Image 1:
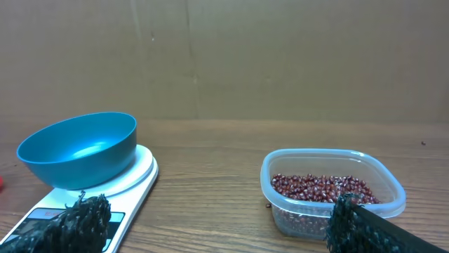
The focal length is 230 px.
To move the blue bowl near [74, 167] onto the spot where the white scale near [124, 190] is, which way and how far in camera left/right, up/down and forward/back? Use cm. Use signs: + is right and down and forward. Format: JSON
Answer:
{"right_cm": 4.9, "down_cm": 4.2, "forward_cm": 4.6}
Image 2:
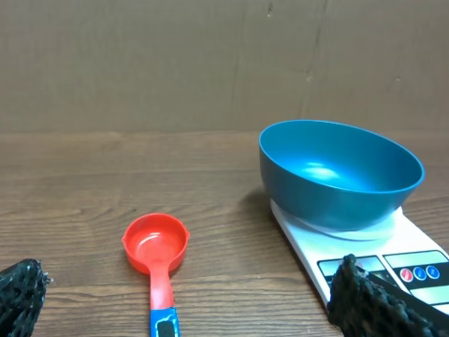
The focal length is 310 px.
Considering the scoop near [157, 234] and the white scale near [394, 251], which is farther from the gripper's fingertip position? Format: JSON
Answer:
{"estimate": "white scale"}
